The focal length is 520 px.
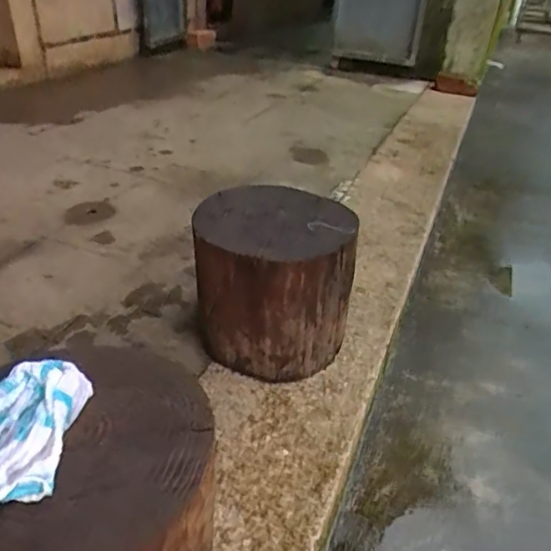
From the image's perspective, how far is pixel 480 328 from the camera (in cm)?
116.0

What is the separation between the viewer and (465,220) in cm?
178.2

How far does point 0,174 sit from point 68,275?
2.971ft

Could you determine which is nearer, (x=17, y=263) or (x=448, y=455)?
(x=448, y=455)

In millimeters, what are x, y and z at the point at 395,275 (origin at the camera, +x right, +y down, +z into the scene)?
(274, 1, 1180)

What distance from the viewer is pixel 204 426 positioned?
19.08 inches

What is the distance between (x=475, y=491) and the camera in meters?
0.84

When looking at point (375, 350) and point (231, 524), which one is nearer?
point (231, 524)

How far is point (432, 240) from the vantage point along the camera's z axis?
1574mm

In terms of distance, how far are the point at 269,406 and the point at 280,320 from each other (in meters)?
0.15

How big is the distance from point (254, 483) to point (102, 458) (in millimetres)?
319

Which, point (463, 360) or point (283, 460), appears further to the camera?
point (463, 360)

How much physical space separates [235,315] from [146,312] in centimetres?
28.2

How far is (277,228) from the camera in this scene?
0.88 metres

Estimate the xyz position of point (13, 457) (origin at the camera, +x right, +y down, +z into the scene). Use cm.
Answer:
(-20.1, 14.0, 39.7)

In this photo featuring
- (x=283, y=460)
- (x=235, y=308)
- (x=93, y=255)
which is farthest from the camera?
(x=93, y=255)

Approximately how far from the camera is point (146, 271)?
1.19 metres

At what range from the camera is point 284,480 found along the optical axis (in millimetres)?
723

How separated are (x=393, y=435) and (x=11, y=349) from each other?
0.71m

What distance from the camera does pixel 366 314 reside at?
1.11m

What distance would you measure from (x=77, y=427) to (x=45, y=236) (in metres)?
0.96

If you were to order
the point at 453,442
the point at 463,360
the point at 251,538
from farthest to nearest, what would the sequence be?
the point at 463,360 → the point at 453,442 → the point at 251,538

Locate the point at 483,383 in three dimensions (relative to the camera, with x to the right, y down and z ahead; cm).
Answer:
(42.6, 22.1, 105.4)
